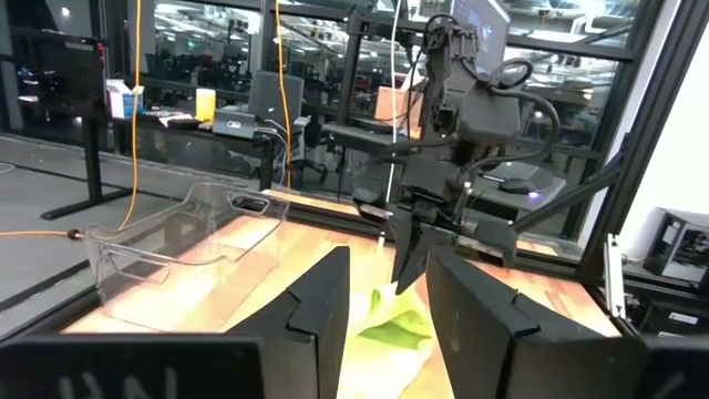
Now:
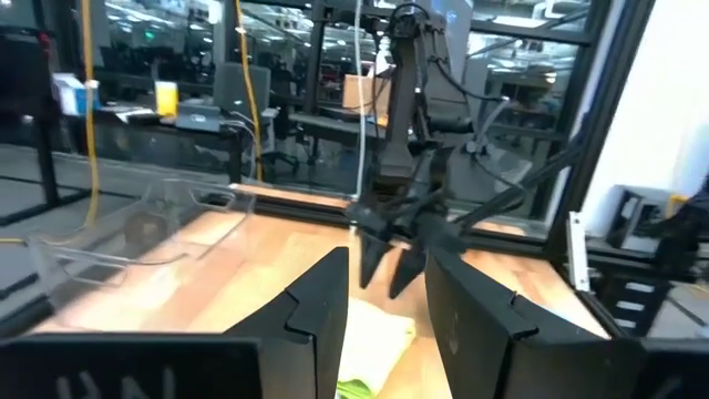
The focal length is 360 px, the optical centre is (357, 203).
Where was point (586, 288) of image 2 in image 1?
[623, 315]
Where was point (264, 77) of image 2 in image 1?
[298, 86]
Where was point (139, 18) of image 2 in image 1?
[182, 28]
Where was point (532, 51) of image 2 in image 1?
[568, 66]
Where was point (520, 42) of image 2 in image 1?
[556, 57]
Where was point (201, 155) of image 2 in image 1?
[233, 160]
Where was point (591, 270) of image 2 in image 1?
[628, 296]
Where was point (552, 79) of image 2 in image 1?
[588, 95]
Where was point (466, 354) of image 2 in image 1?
on the gripper
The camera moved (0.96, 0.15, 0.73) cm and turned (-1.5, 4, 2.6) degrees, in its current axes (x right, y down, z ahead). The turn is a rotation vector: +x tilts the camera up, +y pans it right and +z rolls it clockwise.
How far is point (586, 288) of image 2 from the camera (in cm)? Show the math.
Same point in image 1: (623, 315)
Lens distortion: small
Without the rotation = (623, 315) rotated by (1.5, -4, -2.6) degrees = (589, 289)
Shift in x = 589 − 586 = 3 px, too small to triangulate
Depth by eye ≈ 63.3 cm
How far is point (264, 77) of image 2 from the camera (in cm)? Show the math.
Same point in image 1: (298, 86)
Lens distortion: small
Without the rotation = (298, 86) rotated by (1.5, -4, -2.6) degrees = (266, 77)
Shift in x = 266 − 264 = 2 px, too small to triangulate
Depth by eye ≈ 293.6 cm
